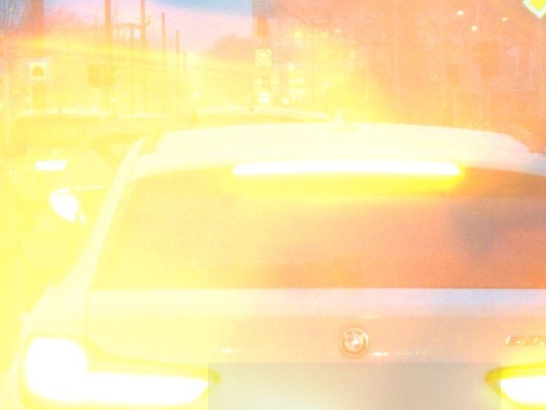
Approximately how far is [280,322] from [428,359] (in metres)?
0.36

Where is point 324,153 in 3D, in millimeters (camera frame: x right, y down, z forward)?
(126, -124, 6331)

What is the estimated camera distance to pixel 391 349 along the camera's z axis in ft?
20.1

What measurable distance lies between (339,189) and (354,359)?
0.41m

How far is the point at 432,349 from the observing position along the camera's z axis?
20.1 ft

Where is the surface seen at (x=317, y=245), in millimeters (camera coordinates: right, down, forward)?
(105, 95, 6168)

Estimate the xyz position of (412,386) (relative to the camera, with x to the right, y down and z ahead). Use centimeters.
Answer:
(33, 43, 613)

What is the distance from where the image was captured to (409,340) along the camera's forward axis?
6131 millimetres

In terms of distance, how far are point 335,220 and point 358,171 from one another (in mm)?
184

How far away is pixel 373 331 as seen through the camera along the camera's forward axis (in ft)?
20.1

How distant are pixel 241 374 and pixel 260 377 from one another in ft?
0.15

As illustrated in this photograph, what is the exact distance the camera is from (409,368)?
615 centimetres

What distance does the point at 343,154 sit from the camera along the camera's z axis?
6350 millimetres

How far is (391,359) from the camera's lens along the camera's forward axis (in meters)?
6.14

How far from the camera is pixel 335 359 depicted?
20.1 feet

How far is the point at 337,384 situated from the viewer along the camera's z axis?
20.2 ft
